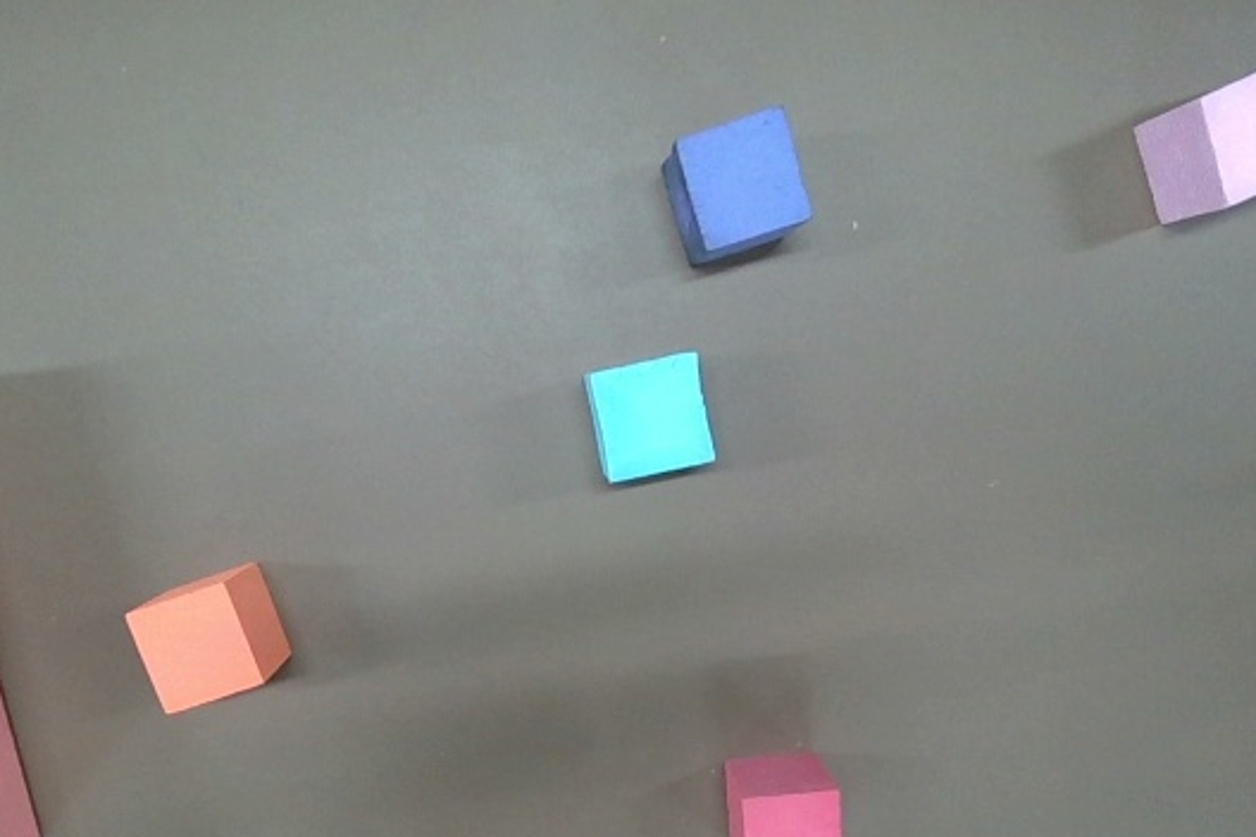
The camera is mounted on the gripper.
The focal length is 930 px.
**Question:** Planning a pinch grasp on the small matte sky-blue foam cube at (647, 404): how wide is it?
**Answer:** 2 in

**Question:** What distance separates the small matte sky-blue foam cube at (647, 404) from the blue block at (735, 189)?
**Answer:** 5 in

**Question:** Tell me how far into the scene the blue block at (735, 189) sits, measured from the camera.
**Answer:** 19 in

